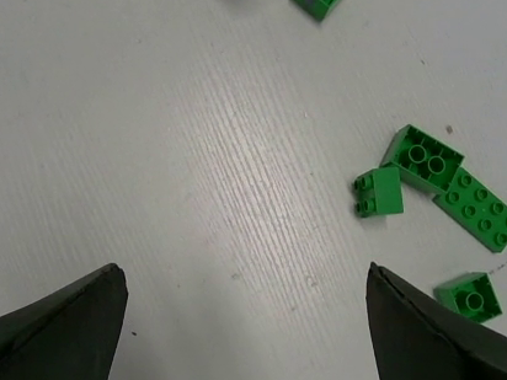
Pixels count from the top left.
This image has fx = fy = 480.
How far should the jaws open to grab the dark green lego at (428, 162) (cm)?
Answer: About 3.7 cm
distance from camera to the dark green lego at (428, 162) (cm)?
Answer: About 34.1 cm
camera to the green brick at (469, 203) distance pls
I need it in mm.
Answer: About 356 mm
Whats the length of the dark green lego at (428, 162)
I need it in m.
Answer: About 0.052 m
